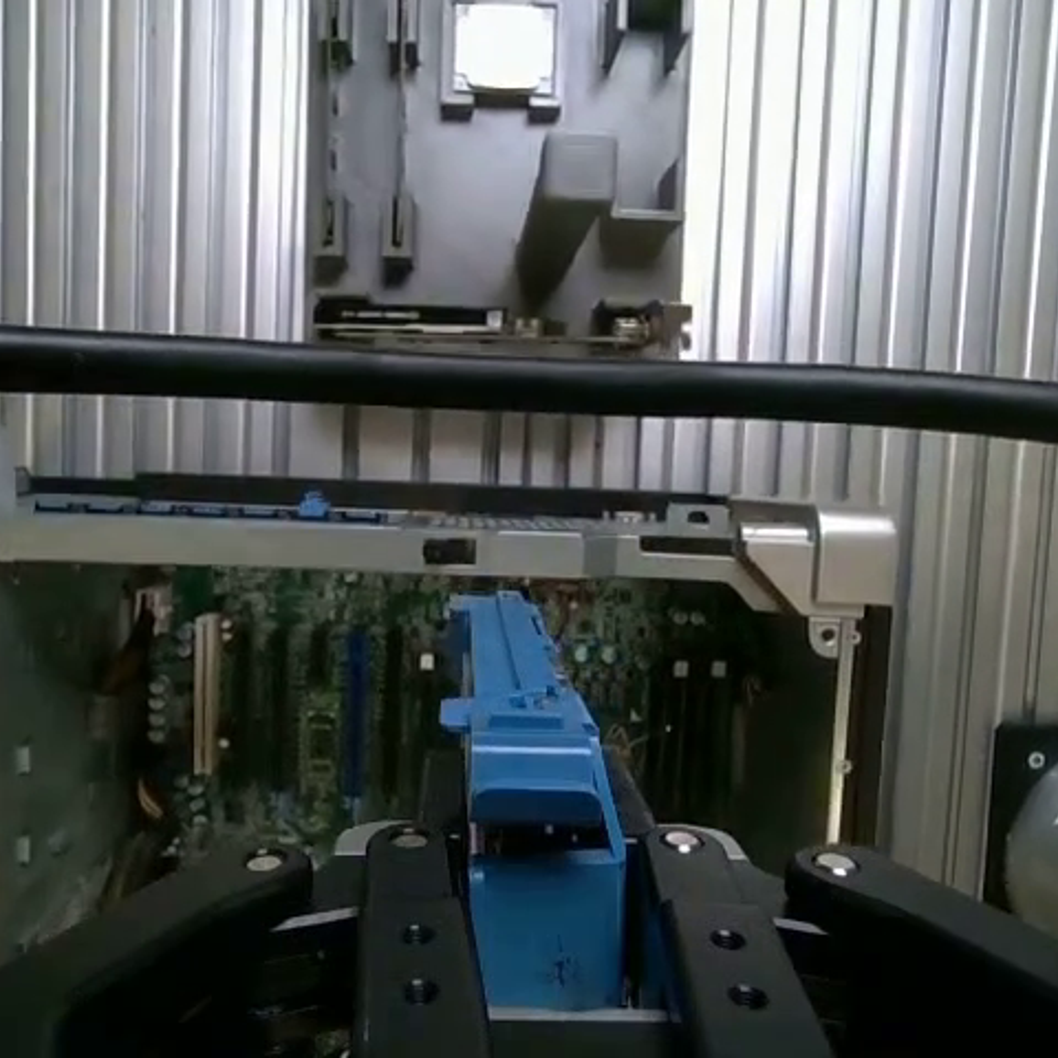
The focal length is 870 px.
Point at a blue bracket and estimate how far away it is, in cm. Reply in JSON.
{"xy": [543, 902], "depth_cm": 11.1}
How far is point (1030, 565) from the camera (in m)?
0.495
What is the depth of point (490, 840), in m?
0.117
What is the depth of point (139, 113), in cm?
47.6
